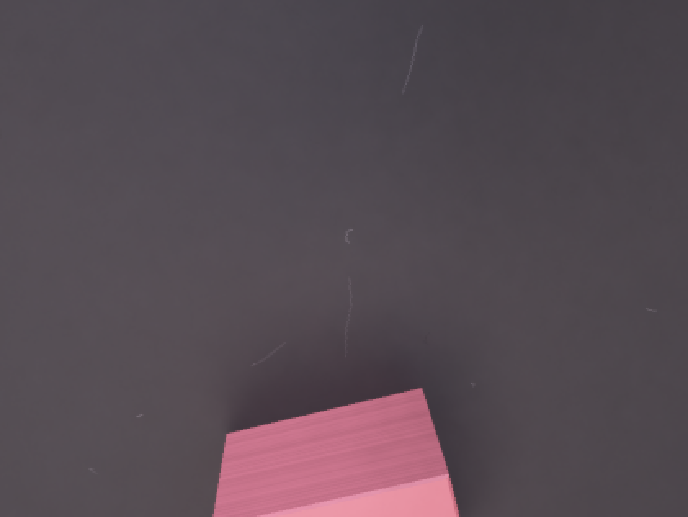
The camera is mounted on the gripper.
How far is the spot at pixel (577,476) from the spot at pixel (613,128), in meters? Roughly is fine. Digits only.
0.12
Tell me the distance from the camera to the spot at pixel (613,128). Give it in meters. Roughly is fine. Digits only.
0.24
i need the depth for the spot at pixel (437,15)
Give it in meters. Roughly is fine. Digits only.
0.23
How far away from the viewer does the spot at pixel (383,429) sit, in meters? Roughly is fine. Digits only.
0.25
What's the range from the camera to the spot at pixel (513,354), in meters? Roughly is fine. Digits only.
0.26
